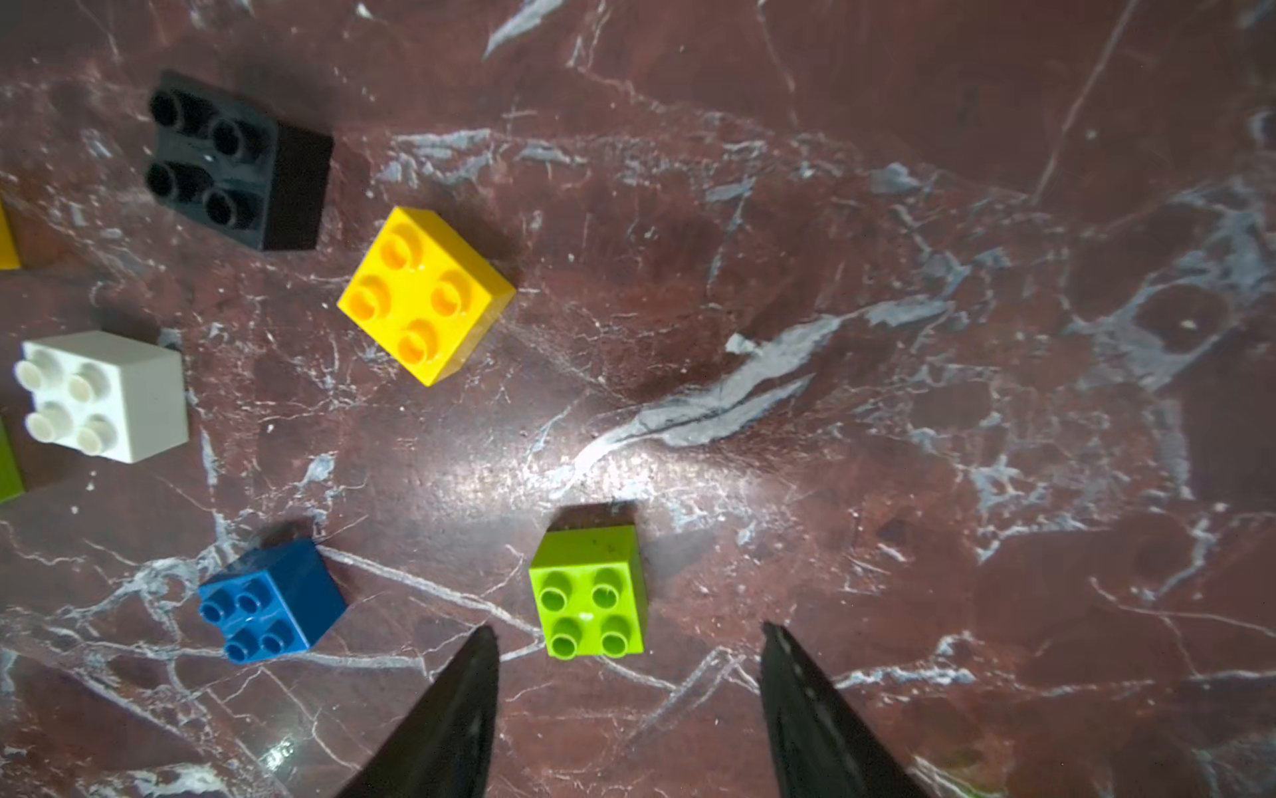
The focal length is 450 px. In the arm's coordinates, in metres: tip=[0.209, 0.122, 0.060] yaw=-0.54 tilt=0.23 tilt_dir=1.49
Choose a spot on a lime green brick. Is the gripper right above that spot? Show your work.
Lime green brick: at (587, 563)
Spot straight below the gripper: (648, 508)
Offset right in the picture ≈ -0.018 m
Offset up in the picture ≈ -0.009 m
Picture right, in the arm's axes = (cos(yaw), sin(yaw)) = (cos(-0.54), sin(-0.54)) = (0.858, -0.514)
Picture up, in the arm's axes = (-sin(yaw), cos(yaw)) = (0.514, 0.858)
Move = offset right * picture right + offset up * picture up = -0.018 * (0.858, -0.514) + (-0.009) * (0.514, 0.858) = (-0.020, 0.002) m
Target = tip + move = (0.209, 0.122) + (-0.020, 0.002) = (0.189, 0.124) m
Distance to move = sqrt((-0.020)^2 + 0.002^2) = 0.02010 m
Lined up (within 0.02 m)? 0.02010 >= 0.02, so no
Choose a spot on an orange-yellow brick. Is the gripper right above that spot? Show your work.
Orange-yellow brick: at (427, 297)
Spot straight below the gripper: (648, 508)
Offset right in the picture ≈ -0.059 m
Offset up in the picture ≈ 0.065 m
Picture right, in the arm's axes = (cos(yaw), sin(yaw)) = (cos(-0.54), sin(-0.54)) = (0.858, -0.514)
Picture up, in the arm's axes = (-sin(yaw), cos(yaw)) = (0.514, 0.858)
Move = offset right * picture right + offset up * picture up = -0.059 * (0.858, -0.514) + 0.065 * (0.514, 0.858) = (-0.017, 0.086) m
Target = tip + move = (0.209, 0.122) + (-0.017, 0.086) = (0.192, 0.208) m
Distance to move = sqrt((-0.017)^2 + 0.086^2) = 0.088 m
Lined up (within 0.02 m)? 0.088 >= 0.02, so no
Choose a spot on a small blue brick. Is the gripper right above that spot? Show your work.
Small blue brick: at (272, 602)
Spot straight below the gripper: (648, 508)
Offset right in the picture ≈ -0.128 m
Offset up in the picture ≈ -0.033 m
Picture right, in the arm's axes = (cos(yaw), sin(yaw)) = (cos(-0.54), sin(-0.54)) = (0.858, -0.514)
Picture up, in the arm's axes = (-sin(yaw), cos(yaw)) = (0.514, 0.858)
Move = offset right * picture right + offset up * picture up = -0.128 * (0.858, -0.514) + (-0.033) * (0.514, 0.858) = (-0.127, 0.037) m
Target = tip + move = (0.209, 0.122) + (-0.127, 0.037) = (0.082, 0.159) m
Distance to move = sqrt((-0.127)^2 + 0.037^2) = 0.132 m
Lined up (within 0.02 m)? 0.132 >= 0.02, so no
